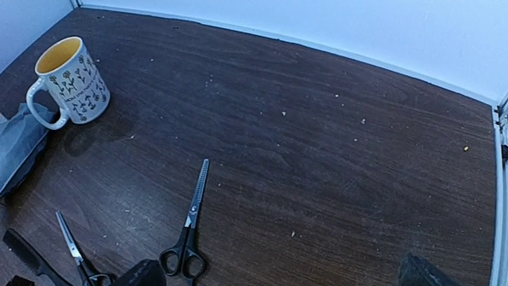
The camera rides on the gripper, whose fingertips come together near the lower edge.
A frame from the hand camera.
Relative to the gripper's fingertips, the printed mug is positioned 30 centimetres left, 2 centimetres up and 27 centimetres forward.
Measured from the fingertips, the scissors at (175,259) are 24 centimetres away.
